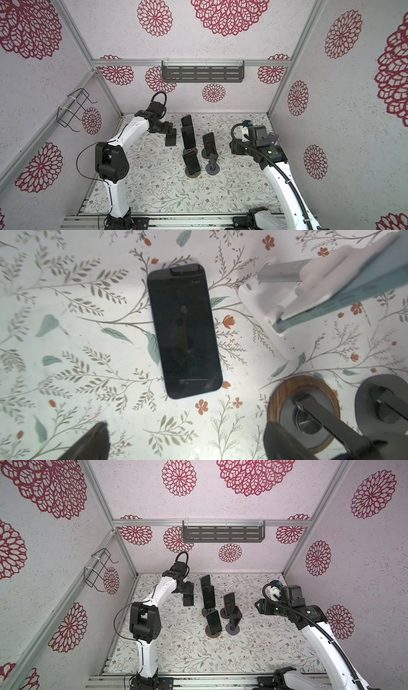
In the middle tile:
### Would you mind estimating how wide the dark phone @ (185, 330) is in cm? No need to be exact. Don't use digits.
Seven centimetres.

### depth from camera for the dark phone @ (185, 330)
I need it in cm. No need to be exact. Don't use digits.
Twenty-two centimetres.

